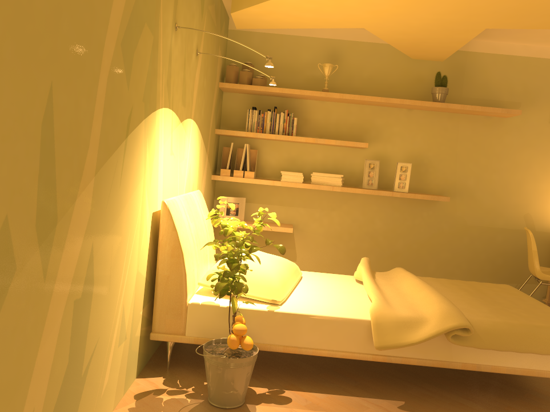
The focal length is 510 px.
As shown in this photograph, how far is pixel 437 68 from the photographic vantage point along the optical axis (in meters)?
4.59

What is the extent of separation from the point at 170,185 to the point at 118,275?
88 centimetres

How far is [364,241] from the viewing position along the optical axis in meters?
4.74

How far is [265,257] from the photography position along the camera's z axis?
3104 mm

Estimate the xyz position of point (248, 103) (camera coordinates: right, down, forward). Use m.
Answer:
(-0.25, -0.94, 4.66)

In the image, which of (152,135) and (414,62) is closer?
(152,135)

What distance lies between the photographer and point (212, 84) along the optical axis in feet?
13.2

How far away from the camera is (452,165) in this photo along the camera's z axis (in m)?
4.66

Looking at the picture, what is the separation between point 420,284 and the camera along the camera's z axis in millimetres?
3030

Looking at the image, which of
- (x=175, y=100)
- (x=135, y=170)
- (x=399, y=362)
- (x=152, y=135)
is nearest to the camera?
(x=135, y=170)

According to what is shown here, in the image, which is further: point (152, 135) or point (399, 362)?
point (399, 362)

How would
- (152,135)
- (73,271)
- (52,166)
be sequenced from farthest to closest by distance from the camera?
(152,135) > (73,271) > (52,166)

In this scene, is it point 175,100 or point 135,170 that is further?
point 175,100

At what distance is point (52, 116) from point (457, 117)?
3991 millimetres

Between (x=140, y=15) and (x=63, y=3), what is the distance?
71 centimetres

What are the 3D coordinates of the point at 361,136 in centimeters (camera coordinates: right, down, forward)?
(80, -64, 465)

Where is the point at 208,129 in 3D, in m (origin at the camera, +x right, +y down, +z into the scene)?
(-0.53, -0.61, 4.03)

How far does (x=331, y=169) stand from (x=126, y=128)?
9.48 ft

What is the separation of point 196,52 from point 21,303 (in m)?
2.31

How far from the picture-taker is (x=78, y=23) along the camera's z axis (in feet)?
4.92

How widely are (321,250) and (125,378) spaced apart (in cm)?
268

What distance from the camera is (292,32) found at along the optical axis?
4592mm

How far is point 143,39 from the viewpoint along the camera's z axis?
2134 millimetres
